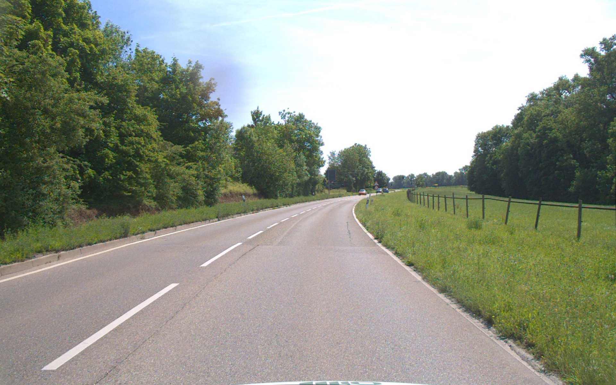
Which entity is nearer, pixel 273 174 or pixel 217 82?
pixel 217 82

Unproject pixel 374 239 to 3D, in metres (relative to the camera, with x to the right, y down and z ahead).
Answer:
(1.88, 1.46, 15.93)

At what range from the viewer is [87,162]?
23.7 meters

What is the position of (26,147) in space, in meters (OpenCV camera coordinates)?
(-8.84, -1.24, 16.00)

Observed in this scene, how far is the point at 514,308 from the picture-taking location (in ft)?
19.4

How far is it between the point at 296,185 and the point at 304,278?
229 feet

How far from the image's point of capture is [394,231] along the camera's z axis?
15.1m

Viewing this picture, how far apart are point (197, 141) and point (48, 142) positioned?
22790 mm

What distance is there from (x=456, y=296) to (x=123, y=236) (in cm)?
1068

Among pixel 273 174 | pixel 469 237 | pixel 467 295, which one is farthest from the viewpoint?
pixel 273 174

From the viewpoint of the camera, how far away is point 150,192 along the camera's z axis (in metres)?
29.5

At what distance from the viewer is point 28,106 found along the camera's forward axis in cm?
1638

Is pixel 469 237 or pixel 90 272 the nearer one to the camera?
pixel 90 272

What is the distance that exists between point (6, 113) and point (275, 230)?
9504mm

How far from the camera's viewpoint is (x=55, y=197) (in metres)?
17.6

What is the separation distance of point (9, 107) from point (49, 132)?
5.00ft

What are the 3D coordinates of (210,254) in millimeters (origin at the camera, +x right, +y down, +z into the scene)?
(-2363, 1425, 11941)

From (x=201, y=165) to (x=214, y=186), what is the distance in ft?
6.73

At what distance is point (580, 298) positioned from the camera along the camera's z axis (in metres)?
6.70

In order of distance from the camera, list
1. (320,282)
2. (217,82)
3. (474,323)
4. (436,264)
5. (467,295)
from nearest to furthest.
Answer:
(474,323) → (467,295) → (320,282) → (436,264) → (217,82)

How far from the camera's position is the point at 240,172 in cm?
5617

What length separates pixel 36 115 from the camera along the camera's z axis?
53.3 ft

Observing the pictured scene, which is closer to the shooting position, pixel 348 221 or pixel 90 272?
pixel 90 272
